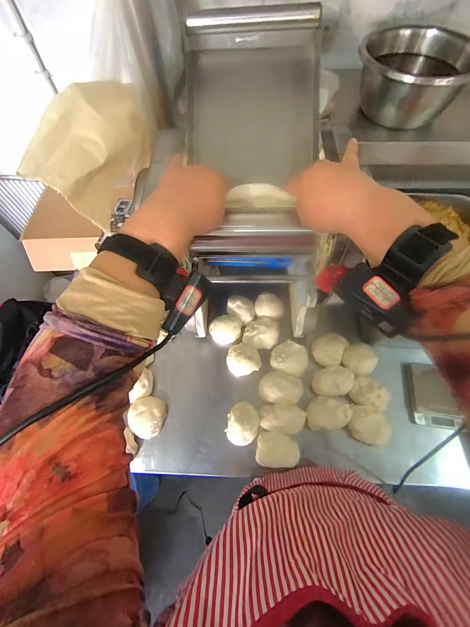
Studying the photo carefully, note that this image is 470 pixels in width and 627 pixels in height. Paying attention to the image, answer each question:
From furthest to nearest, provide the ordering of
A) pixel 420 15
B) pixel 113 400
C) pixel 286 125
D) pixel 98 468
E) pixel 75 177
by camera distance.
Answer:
pixel 420 15
pixel 286 125
pixel 75 177
pixel 113 400
pixel 98 468

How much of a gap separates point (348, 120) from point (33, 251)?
2.522 ft

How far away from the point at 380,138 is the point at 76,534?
2.257 ft

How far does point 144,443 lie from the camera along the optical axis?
1.754 feet

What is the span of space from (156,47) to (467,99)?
22.69 inches

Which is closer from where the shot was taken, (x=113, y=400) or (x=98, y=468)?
(x=98, y=468)

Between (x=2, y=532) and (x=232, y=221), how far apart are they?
0.37 m

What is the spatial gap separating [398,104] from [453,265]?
0.43m

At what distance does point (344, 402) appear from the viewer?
0.54m

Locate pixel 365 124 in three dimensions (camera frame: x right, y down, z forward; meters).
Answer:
(0.247, -0.357, 0.518)

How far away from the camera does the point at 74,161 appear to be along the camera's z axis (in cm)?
29.7

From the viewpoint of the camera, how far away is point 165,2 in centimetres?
45.3

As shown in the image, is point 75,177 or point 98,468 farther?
point 75,177

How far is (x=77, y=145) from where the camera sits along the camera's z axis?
305mm

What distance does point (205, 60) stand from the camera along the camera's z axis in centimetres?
40.6

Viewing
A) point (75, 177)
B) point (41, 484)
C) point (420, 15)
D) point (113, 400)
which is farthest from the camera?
point (420, 15)

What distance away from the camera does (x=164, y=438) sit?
54.6cm

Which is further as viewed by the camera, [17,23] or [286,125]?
[17,23]

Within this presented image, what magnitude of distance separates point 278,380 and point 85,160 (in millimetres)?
477

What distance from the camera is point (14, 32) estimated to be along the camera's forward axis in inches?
22.55

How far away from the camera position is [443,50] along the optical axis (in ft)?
1.52

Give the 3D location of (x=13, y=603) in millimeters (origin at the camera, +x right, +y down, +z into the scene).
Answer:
(-110, 144, 136)

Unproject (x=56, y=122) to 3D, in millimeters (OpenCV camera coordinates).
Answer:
(-197, -211, 302)
